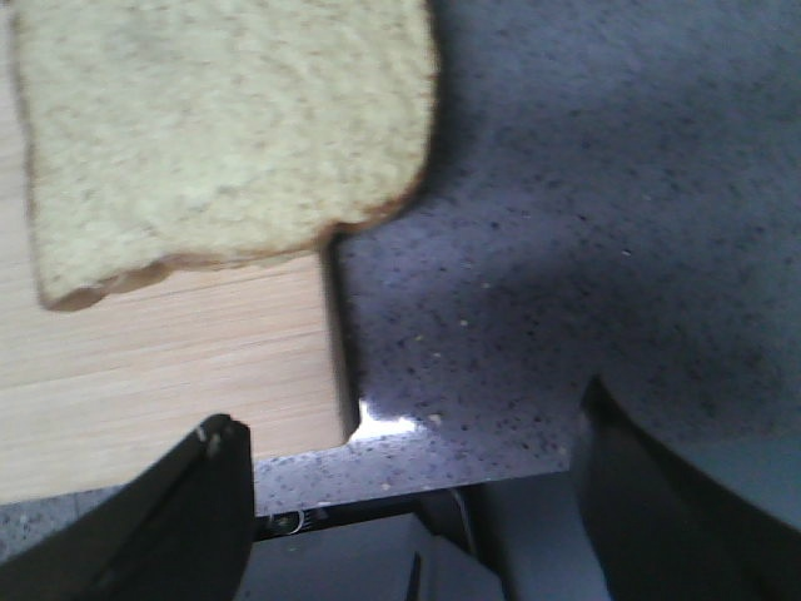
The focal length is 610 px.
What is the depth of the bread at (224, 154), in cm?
21.4
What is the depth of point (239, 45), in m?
0.21
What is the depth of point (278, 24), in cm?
20.7
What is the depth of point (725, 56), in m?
0.23
